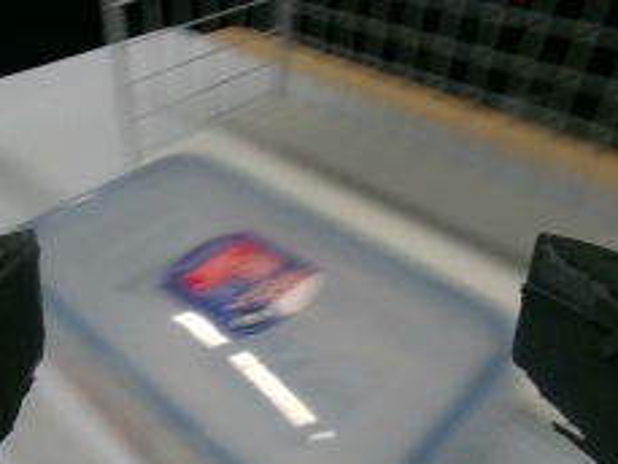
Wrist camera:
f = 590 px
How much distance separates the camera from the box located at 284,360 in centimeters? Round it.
20
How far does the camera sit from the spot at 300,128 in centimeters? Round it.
45
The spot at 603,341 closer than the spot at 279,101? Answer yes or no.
yes
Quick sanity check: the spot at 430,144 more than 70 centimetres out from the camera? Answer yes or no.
no
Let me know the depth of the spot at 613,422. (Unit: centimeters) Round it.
8
